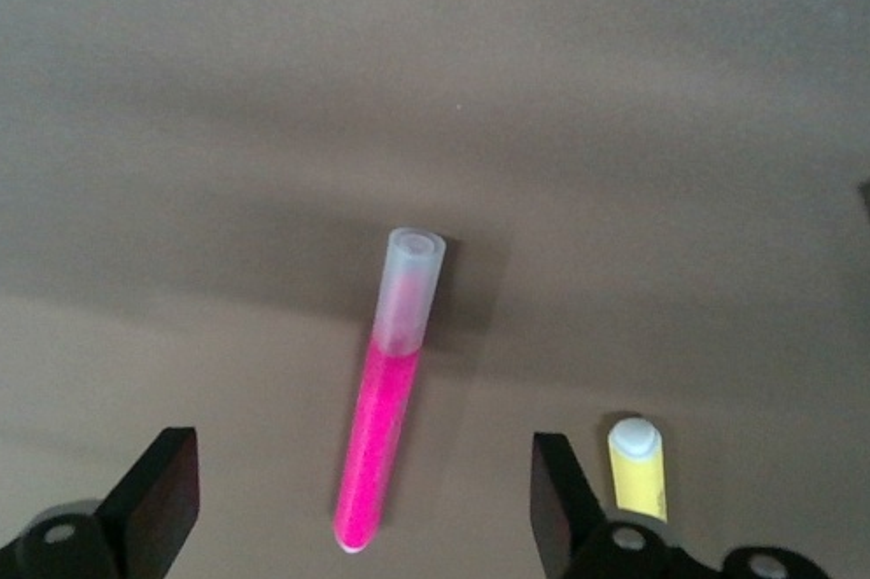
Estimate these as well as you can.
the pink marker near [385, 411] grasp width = 1.6 cm
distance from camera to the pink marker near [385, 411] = 21.2 cm
